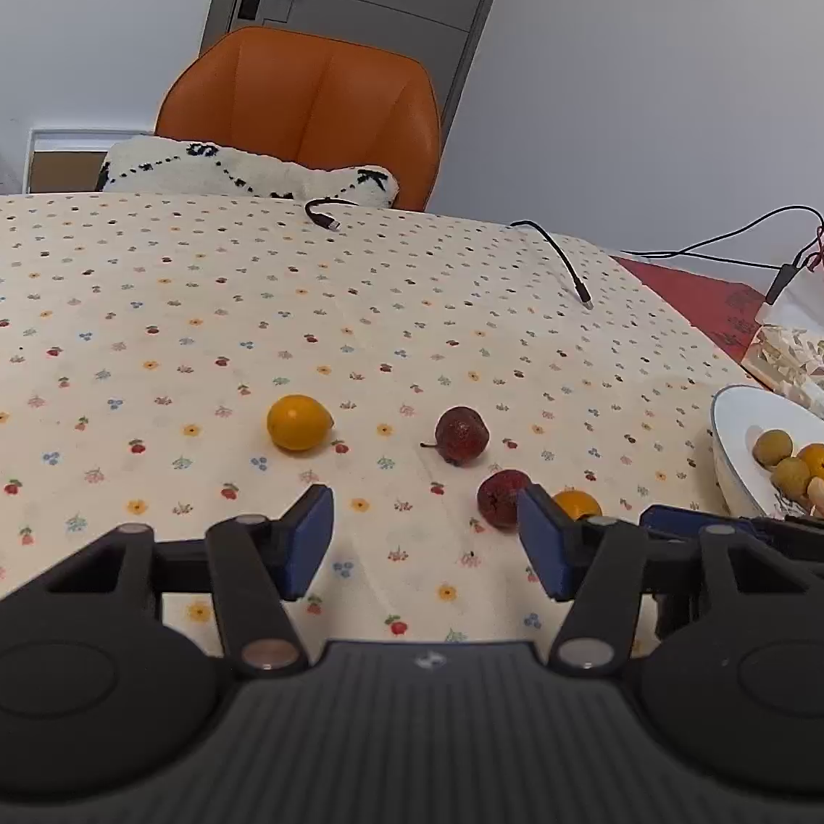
<question>With left and right reversed by mistake, which of the brownish round fruit at column 775, row 445 or the dark red fruit at column 461, row 432 would be picked as 'the one on the left'?</question>
<answer>The brownish round fruit</answer>
<question>Which way in the image should the brownish round fruit at column 775, row 445 be dragged so it ends up nearer the dark red fruit at column 461, row 432, right or left?</question>
<answer>Left</answer>
